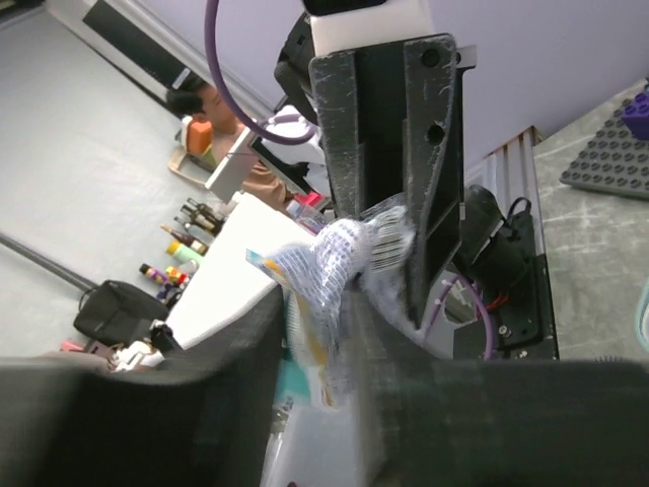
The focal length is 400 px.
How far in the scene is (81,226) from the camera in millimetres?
2666

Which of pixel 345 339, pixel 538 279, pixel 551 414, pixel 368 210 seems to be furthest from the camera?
pixel 538 279

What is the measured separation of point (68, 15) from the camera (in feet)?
9.992

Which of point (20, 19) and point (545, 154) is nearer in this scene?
point (545, 154)

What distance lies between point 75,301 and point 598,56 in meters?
2.864

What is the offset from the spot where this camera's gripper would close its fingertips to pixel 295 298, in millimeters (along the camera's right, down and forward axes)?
(-7, 0, -19)

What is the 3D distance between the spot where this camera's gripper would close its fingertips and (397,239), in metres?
0.035

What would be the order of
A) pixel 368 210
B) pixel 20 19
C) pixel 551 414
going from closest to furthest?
1. pixel 551 414
2. pixel 368 210
3. pixel 20 19

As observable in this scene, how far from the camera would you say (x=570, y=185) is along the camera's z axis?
1.602 ft

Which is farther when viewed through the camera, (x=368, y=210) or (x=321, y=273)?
(x=368, y=210)

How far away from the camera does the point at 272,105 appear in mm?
706

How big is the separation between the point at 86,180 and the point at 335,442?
289.1 cm

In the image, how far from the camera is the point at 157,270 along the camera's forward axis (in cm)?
282.2

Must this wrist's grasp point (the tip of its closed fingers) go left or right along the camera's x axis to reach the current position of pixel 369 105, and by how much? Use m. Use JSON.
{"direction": "right", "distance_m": 0.022}

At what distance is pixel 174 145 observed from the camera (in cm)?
321.2

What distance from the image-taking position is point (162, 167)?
310.1 centimetres

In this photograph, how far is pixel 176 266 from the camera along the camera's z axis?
2912mm

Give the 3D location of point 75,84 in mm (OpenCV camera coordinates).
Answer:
(-1927, -1176, 2957)

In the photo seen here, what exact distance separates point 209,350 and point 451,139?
0.151m

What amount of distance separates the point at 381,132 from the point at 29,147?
3286 mm

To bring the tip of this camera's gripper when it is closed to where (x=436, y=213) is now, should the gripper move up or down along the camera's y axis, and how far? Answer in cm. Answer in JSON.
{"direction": "up", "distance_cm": 3.2}

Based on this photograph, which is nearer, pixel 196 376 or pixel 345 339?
pixel 196 376

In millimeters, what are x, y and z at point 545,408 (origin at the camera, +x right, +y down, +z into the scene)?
(17, 13, 31)

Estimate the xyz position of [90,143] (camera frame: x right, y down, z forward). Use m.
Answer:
(-1.759, -0.713, 2.874)

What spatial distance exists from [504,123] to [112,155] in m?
2.999

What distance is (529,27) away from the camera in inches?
21.52

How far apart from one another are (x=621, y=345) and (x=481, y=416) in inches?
15.87
